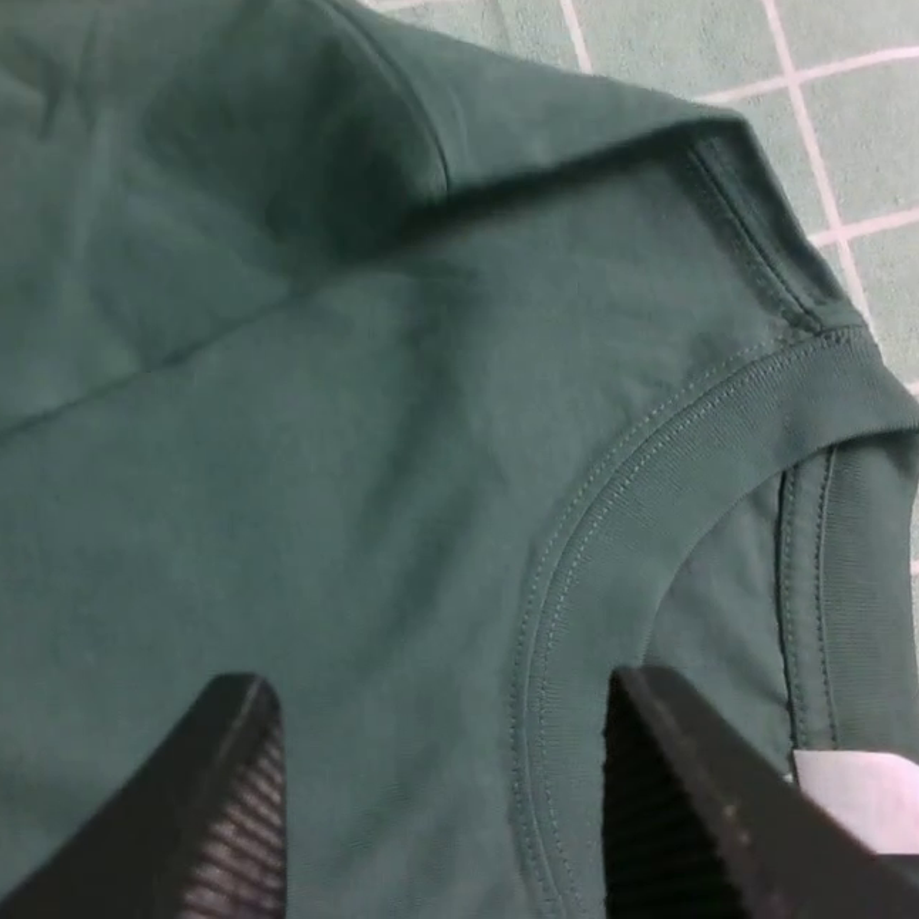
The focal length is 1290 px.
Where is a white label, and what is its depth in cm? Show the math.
Pixel: (889, 798)
Opposite edges: (911, 855), (914, 762)
Size in pixels = sqrt((914 - 911)^2 + (855 - 762)^2) = 93 px
Physical size ≈ 1.9 cm
Distance from the camera = focal length * physical size / size in pixels = 1290 * 1.9 / 93 = 26.4 cm
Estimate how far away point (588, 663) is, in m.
0.279
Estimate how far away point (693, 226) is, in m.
0.305
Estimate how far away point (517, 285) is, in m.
0.298
